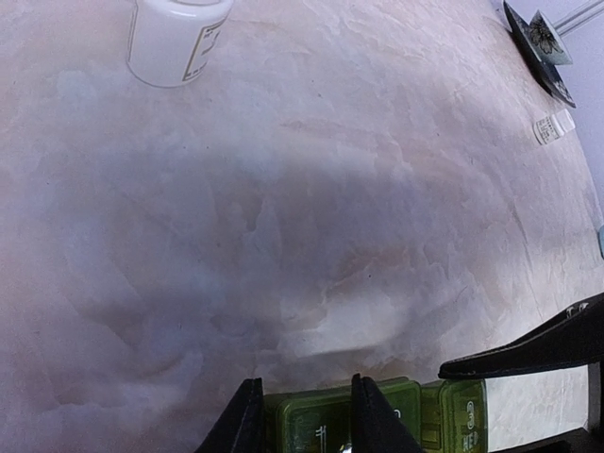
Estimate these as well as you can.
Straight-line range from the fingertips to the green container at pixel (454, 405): 2.3 inches.
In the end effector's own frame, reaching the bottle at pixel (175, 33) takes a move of 1.7 inches to the left, 4.1 inches up and 1.8 inches forward.
